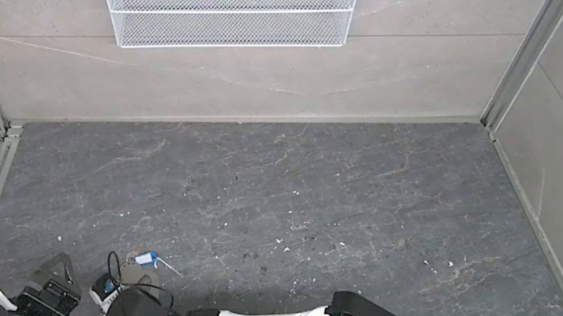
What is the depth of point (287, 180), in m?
1.125
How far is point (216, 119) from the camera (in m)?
1.244
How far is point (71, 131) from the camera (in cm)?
121.6
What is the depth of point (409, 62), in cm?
113.5
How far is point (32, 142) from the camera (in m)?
1.191
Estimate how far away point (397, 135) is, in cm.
120.8
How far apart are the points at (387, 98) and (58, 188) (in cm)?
77.7
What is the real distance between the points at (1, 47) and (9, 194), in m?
0.313
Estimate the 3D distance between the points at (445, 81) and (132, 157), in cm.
73.9
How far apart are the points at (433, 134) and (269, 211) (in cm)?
45.7
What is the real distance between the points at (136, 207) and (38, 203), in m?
0.206
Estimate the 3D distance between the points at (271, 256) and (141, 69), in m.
0.505
